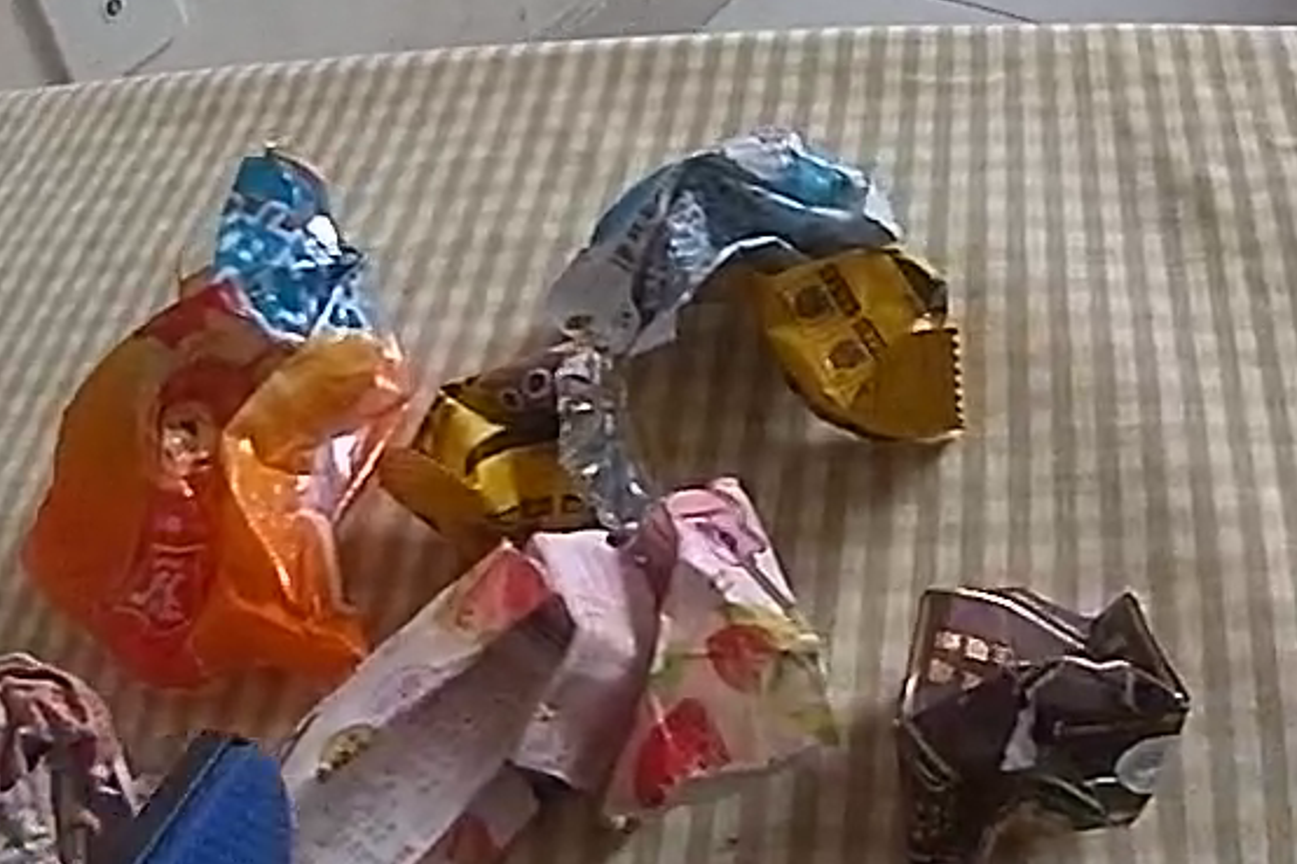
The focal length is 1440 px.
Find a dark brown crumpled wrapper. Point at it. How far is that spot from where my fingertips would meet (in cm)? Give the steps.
Where the fingertips would meet: pixel (838, 762), depth ≈ 12.9 cm
Dark brown crumpled wrapper: pixel (1038, 724), depth ≈ 24.1 cm
Ahead = object depth - fingertip depth = 24.1 - 12.9 = 11.2 cm
Right of the fingertips ≈ 3.5 cm
Down from the fingertips ≈ 2.5 cm
Distance = sqrt(ahead^2 + right^2 + down^2) = sqrt(11.2^2 + 3.5^2 + 2.5^2) = 12.0 cm
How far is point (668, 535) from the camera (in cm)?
28.0
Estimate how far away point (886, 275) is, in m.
0.329
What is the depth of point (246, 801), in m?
0.103
